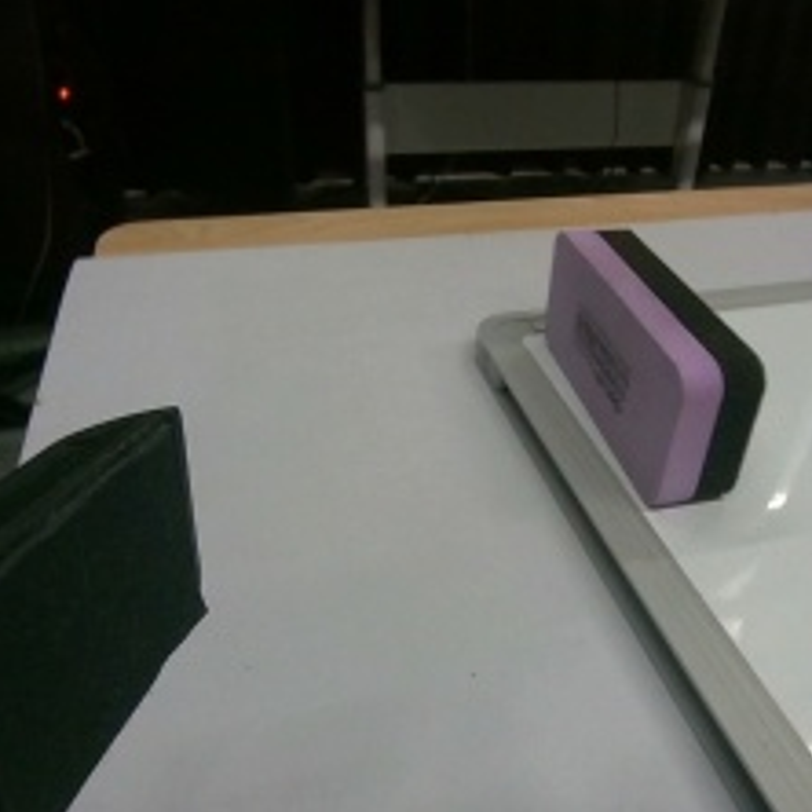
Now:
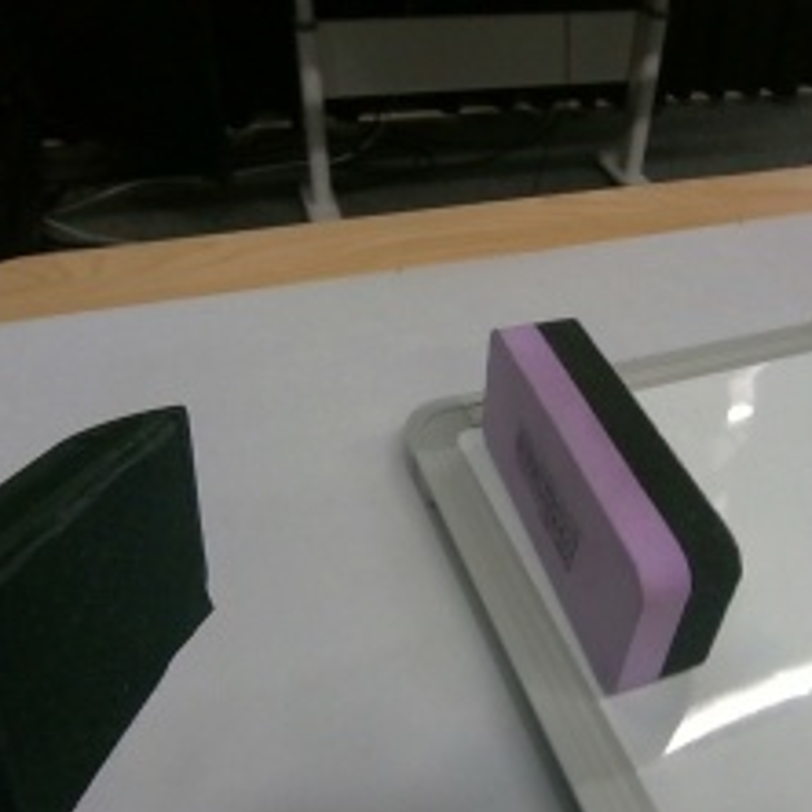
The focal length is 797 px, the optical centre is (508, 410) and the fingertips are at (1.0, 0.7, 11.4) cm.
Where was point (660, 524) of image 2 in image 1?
[698, 347]
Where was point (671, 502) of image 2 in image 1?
[707, 335]
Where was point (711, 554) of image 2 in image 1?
[740, 368]
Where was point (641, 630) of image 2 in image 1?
[681, 427]
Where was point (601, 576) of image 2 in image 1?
[647, 397]
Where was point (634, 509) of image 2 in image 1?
[677, 337]
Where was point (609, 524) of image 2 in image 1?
[656, 345]
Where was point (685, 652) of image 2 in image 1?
[719, 467]
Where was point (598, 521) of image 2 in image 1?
[646, 347]
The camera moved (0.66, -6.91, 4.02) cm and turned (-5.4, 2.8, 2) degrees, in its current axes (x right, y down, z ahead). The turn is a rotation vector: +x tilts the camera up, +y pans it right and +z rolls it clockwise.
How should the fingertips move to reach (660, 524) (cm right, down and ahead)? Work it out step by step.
Match in image 1: (698, 347)
Lens distortion: small
With the camera's turn undone = (698, 347) rotated by (5.4, -2.8, -2) degrees = (656, 266)
Disparity in y = 266 − 524 = -258 px
Pixels from centre = 266 − 410 = -144 px
Depth = (focal length × move down − pixels from centre × move ahead) / disparity = (797 × (-6.91) − (-144) × 4.02) / (-258) = (-5507.27 − (-578.88)) / (-258) = -4928.39 / (-258) = 19.1 cm
Right of the camera = (x − centre x) × depth / focal length = (660 − 508) × 19.1 / 797 = 3.6 cm
Down from the camera = (y − centre y) × depth / focal length = (524 − 410) × 19.1 / 797 = 2.7 cm
From the fingertips = (right, down, depth) − fingertips = (3.6, 2.7, 19.1) − (1.0, 0.7, 11.4) = (2.6, 2.0, 7.7) cm
Between the fingers? no
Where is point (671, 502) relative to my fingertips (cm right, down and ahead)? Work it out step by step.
Match in image 1: (707, 335)
Lens distortion: small
With the camera's turn undone = (707, 335) rotated by (5.4, -2.8, -2) degrees = (664, 253)
Disparity in y = 253 − 502 = -249 px
Pixels from centre = 253 − 410 = -157 px
Depth = (focal length × move down − pixels from centre × move ahead) / disparity = (797 × (-6.91) − (-157) × 4.02) / (-249) = (-5507.27 − (-631.14)) / (-249) = -4876.13 / (-249) = 19.6 cm
Right of the camera = (x − centre x) × depth / focal length = (671 − 508) × 19.6 / 797 = 4.0 cm
Down from the camera = (y − centre y) × depth / focal length = (502 − 410) × 19.6 / 797 = 2.3 cm
From the fingertips = (right, down, depth) − fingertips = (4.0, 2.3, 19.6) − (1.0, 0.7, 11.4) = (3.0, 1.6, 8.2) cm
Between the fingers? no
